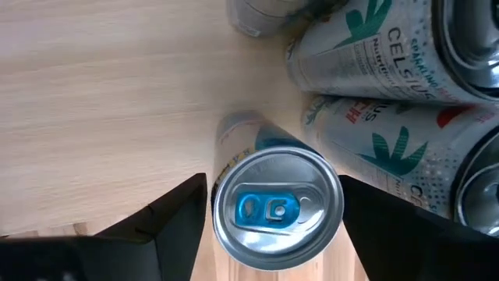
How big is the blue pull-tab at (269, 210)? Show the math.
Physical span ≈ 2.3 cm
Edges: (236, 210), (299, 210)
Span in the image = 299 - 236 = 63 px
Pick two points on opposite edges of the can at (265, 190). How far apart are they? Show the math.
Physical span ≈ 4.9 cm
Edges: (213, 186), (342, 198)
Span in the image = √((342 - 213)² + (198 - 186)²) = 130 px
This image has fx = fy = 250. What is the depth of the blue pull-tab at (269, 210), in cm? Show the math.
Distance = focal length · physical span / span in the image = 250 · 2.3 / 63 = 9.1 cm
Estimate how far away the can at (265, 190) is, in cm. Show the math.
Distance = focal length · physical span / span in the image = 250 · 4.9 / 130 = 9.4 cm
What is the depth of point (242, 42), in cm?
21.0
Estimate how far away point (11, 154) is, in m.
0.204
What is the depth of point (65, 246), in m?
0.035
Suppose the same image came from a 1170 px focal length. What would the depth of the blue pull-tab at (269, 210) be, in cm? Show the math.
Distance = focal length · physical span / span in the image = 1170 · 2.3 / 63 = 42.7 cm
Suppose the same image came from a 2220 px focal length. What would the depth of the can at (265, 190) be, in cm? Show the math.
Distance = focal length · physical span / span in the image = 2220 · 4.9 / 130 = 83.7 cm
